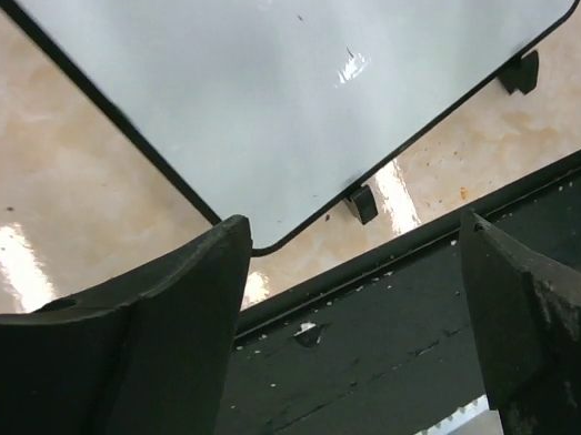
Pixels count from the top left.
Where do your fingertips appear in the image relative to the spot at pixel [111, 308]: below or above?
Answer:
above
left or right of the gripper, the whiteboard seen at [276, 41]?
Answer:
left
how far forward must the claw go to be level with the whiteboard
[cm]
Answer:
8.9
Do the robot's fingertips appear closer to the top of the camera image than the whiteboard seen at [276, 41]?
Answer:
no
